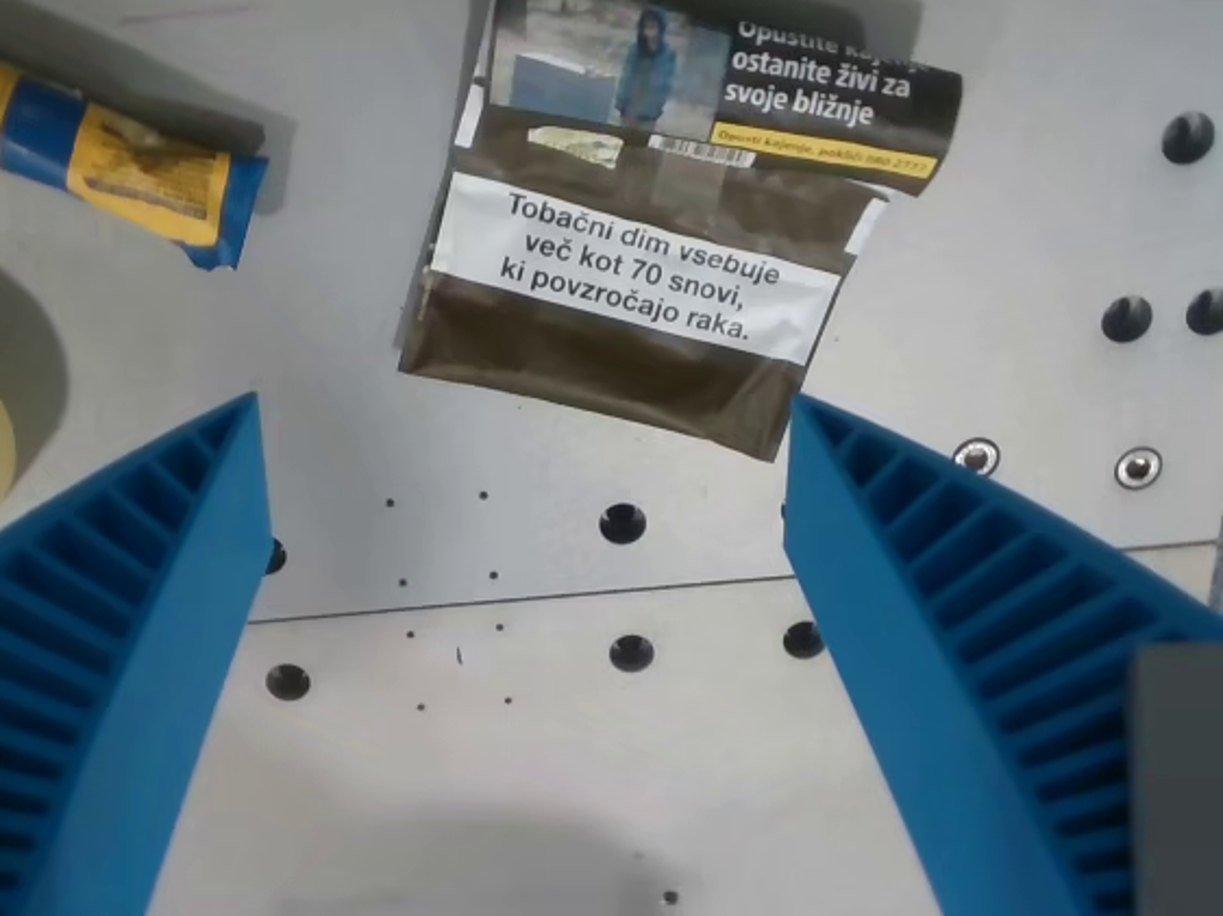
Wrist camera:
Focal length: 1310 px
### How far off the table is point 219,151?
Its height is 1.7 centimetres.

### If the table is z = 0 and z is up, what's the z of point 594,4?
It's 3.0 centimetres up.

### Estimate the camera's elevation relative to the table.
It's 44.0 centimetres up.

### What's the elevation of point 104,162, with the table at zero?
It's 3.2 centimetres up.

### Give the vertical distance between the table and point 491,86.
It's 2.5 centimetres up.

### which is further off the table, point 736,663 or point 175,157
It's point 175,157.

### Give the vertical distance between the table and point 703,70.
Its height is 3.3 centimetres.

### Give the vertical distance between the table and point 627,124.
It's 2.6 centimetres up.

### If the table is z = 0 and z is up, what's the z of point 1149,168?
Its height is 0.0 centimetres.

